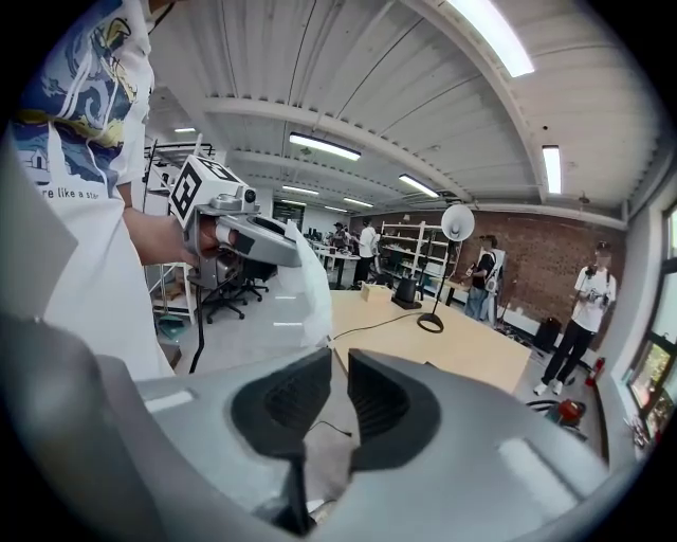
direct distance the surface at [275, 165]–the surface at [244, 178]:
1.60m.
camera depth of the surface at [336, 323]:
0.69m.
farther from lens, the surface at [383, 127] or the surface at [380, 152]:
The surface at [380, 152].
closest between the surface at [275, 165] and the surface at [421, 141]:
The surface at [421, 141].
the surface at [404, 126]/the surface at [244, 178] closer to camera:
The surface at [404, 126].
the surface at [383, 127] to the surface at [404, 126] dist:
0.32m.
